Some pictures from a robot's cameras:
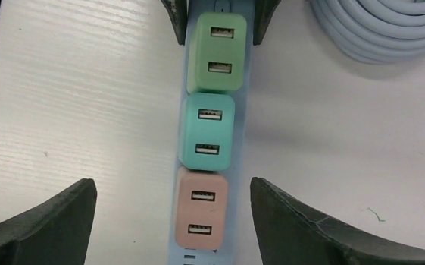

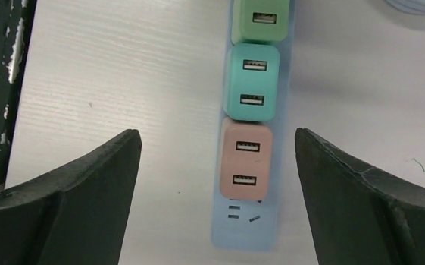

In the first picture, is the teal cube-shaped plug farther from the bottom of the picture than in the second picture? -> no
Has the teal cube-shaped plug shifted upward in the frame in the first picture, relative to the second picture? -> no
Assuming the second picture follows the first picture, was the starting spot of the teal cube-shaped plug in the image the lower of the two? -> yes
